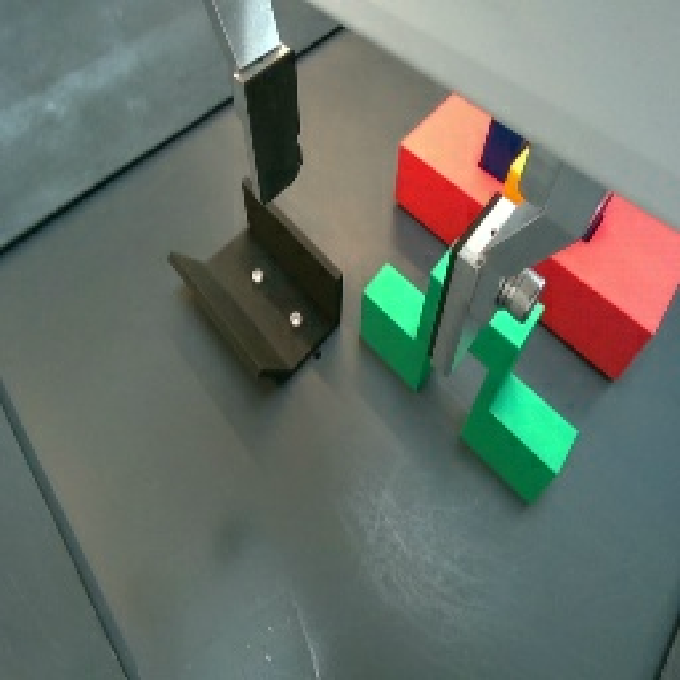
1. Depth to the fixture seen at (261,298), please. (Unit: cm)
I'd say 36.1 cm.
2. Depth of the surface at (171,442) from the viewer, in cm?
It's 31.1 cm away.
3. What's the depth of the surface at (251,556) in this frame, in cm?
It's 27.7 cm away.
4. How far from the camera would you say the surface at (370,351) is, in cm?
Approximately 34.5 cm.
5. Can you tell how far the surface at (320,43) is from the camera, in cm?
55.4 cm.
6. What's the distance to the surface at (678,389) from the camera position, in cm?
Close to 33.0 cm.
